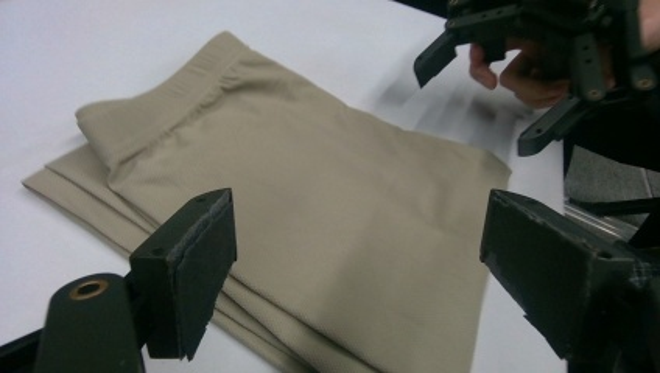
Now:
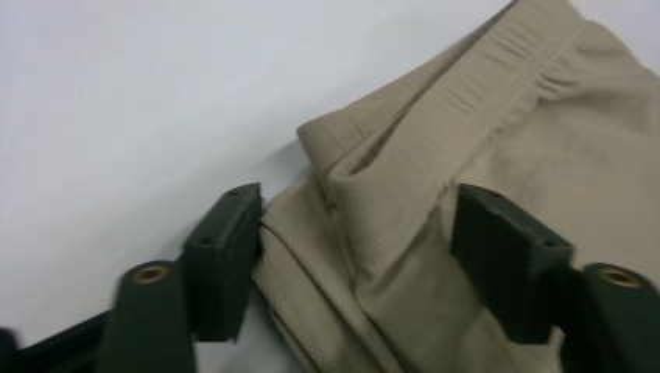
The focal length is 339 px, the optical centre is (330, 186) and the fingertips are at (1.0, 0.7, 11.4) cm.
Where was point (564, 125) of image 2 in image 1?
[243, 100]
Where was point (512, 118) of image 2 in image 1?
[209, 99]
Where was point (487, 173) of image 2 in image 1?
[199, 129]
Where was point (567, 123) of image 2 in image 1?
[244, 99]
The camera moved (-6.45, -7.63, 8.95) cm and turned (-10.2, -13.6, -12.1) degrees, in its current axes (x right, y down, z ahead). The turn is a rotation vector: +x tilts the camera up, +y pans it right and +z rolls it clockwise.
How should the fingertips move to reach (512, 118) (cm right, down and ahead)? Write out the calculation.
Same point in image 1: (209, 99)
Lens distortion: small
With the camera's turn undone = (209, 99) rotated by (10.2, 13.6, 12.1) degrees = (316, 21)
Parallax in x = 316 - 512 = -196 px
Pixels from centre = 316 - 330 = -14 px
Depth = (focal length × move right - pixels from centre × move ahead) / parallax = (339 × (-6.45) - (-14) × 8.95) / (-196) = (-2186.55 - (-125.3)) / (-196) = -2061.25 / (-196) = 10.5 cm
Right of the camera = (x - centre x) × depth / focal length = (512 - 330) × 10.5 / 339 = 5.6 cm
Down from the camera = (y - centre y) × depth / focal length = (118 - 186) × 10.5 / 339 = -2.1 cm
From the fingertips = (right, down, depth) - fingertips = (5.6, -2.1, 10.5) - (1.0, 0.7, 11.4) = (4.6, -2.8, -0.9) cm
Between the fingers? no
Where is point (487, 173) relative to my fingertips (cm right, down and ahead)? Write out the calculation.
Same point in image 1: (199, 129)
Lens distortion: small
With the camera's turn undone = (199, 129) rotated by (10.2, 13.6, 12.1) degrees = (301, 51)
Parallax in x = 301 - 487 = -186 px
Pixels from centre = 301 - 330 = -29 px
Depth = (focal length × move right - pixels from centre × move ahead) / parallax = (339 × (-6.45) - (-29) × 8.95) / (-186) = (-2186.55 - (-259.55)) / (-186) = -1927 / (-186) = 10.4 cm
Right of the camera = (x - centre x) × depth / focal length = (487 - 330) × 10.4 / 339 = 4.8 cm
Down from the camera = (y - centre y) × depth / focal length = (173 - 186) × 10.4 / 339 = -0.4 cm
From the fingertips = (right, down, depth) - fingertips = (4.8, -0.4, 10.4) - (1.0, 0.7, 11.4) = (3.8, -1.1, -1.0) cm
Between the fingers? maybe
